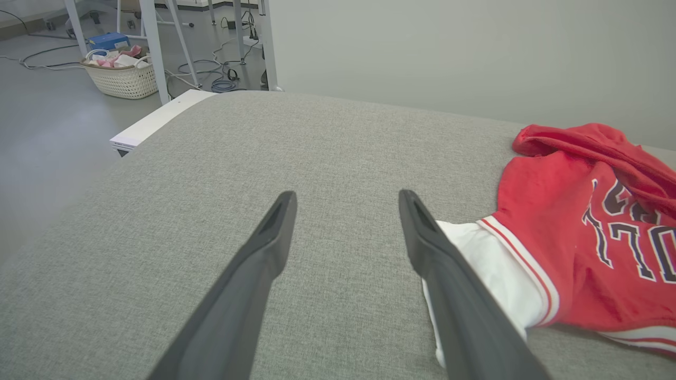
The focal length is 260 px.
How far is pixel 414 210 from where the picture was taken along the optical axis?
3.55 inches

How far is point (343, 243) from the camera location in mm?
222

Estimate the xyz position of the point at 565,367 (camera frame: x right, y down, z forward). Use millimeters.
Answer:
(154, 126, 164)

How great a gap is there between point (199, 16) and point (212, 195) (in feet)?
8.858

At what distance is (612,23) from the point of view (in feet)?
1.469

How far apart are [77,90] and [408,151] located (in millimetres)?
1666

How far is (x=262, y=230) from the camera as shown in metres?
0.084

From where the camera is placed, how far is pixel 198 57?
1.607m

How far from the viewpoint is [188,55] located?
46.15 inches

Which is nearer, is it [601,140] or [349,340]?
[349,340]

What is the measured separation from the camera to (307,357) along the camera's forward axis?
16.7 centimetres

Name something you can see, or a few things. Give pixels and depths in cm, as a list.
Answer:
- garment [553, 220]: 21.6 cm
- woven basket [123, 79]: 105.9 cm

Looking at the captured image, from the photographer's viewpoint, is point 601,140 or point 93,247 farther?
point 601,140

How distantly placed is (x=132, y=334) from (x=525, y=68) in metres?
0.743

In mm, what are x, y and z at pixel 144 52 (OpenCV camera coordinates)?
(-913, -609, 1190)

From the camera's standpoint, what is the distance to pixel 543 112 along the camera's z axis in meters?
0.586

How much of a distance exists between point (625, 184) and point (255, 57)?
1.806m

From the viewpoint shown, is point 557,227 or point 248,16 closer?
point 557,227
